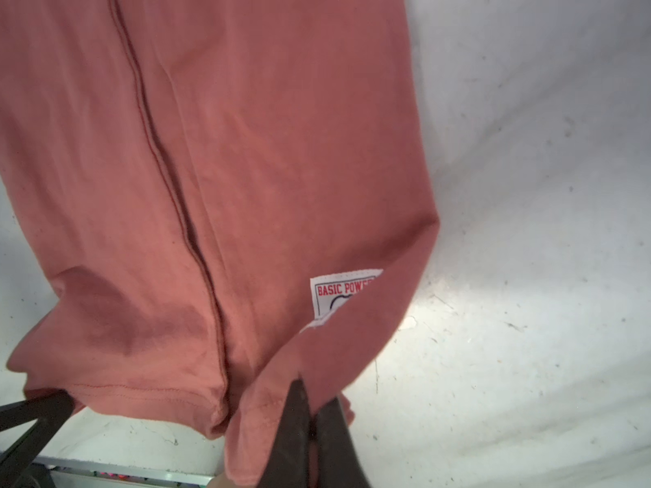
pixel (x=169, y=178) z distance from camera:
5.4 in
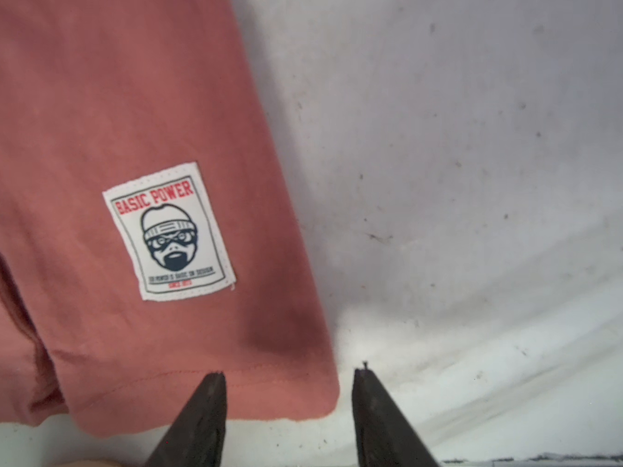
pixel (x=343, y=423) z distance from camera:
5.7 in
